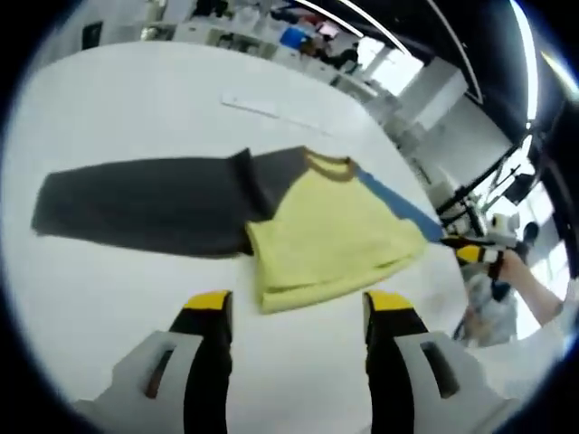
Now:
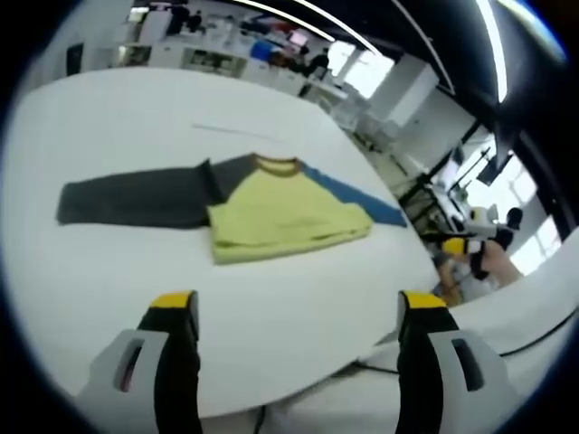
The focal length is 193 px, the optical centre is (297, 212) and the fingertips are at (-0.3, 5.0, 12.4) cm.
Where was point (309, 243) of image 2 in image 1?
[372, 275]
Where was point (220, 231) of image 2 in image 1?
[268, 262]
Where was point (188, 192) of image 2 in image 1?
[217, 196]
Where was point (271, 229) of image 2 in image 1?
[330, 257]
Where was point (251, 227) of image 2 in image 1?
[309, 256]
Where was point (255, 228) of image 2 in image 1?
[314, 257]
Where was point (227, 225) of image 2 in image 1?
[276, 252]
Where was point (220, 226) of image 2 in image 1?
[267, 254]
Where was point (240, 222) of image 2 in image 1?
[292, 247]
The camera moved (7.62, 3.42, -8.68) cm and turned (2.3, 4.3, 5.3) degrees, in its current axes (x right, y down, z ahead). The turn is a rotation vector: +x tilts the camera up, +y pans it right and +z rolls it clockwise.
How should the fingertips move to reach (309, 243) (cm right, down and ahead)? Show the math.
In image 1: (372, 275)
Lens distortion: too large to triangulate
Depth by eye ≈ 34.6 cm
Right of the camera ≈ 2.3 cm
Down from the camera ≈ 5.7 cm
From the fingertips = (right, down, depth) - fingertips = (2.3, 5.7, 34.6) - (-0.3, 5.0, 12.4) = (2.6, 0.7, 22.2) cm
Between the fingers? no
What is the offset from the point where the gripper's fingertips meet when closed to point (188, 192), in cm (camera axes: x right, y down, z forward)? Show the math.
In image 1: (217, 196)
Lens distortion: too large to triangulate
Depth by eye ≈ 28.7 cm
Right of the camera ≈ -18.4 cm
Down from the camera ≈ -3.4 cm
From the fingertips = (right, down, depth) - fingertips = (-18.4, -3.4, 28.7) - (-0.3, 5.0, 12.4) = (-18.1, -8.4, 16.3) cm
Between the fingers? no
